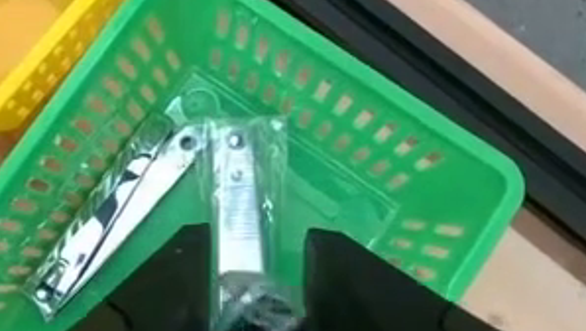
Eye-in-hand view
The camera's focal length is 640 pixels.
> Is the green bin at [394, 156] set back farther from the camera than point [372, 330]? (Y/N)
Y
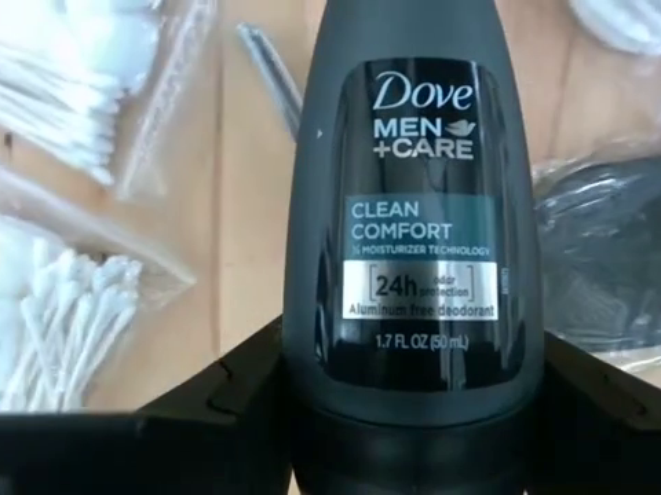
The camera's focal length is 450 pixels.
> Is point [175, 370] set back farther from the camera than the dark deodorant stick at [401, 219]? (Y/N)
Y
